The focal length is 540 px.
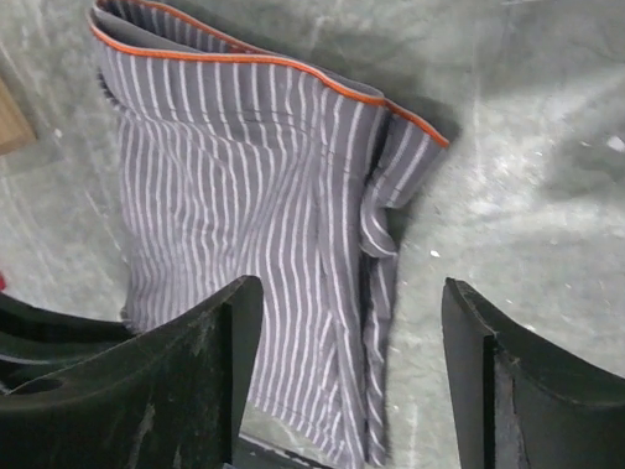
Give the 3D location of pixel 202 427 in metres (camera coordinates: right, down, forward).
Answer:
(-0.020, 0.036, 0.103)

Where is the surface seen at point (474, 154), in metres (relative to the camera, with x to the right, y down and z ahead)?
(0.051, -0.025, 0.163)

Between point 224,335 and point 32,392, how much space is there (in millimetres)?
46

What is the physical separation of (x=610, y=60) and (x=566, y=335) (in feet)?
0.31

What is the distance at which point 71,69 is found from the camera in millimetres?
305

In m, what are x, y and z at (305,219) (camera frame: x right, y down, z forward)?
(-0.003, -0.006, 0.223)

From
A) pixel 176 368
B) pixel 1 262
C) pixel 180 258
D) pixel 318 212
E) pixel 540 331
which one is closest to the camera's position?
pixel 176 368

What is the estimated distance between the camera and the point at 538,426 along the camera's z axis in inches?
2.47

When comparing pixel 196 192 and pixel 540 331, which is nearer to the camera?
pixel 540 331

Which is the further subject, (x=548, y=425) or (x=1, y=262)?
(x=1, y=262)

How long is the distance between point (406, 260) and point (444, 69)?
80 mm

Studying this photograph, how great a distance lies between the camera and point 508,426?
77 mm

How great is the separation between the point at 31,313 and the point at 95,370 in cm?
31.5

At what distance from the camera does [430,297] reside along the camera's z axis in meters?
0.21

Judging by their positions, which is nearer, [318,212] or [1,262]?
[318,212]

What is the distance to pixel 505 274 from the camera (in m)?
0.18

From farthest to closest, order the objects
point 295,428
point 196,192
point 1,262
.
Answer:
point 1,262 > point 295,428 > point 196,192

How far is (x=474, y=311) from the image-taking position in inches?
4.31

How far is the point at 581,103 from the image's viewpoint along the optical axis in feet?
0.44

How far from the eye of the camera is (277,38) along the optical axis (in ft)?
0.63

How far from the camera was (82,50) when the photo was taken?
0.941 ft

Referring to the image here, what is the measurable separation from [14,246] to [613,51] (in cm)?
59.7

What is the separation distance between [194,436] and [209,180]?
169 millimetres
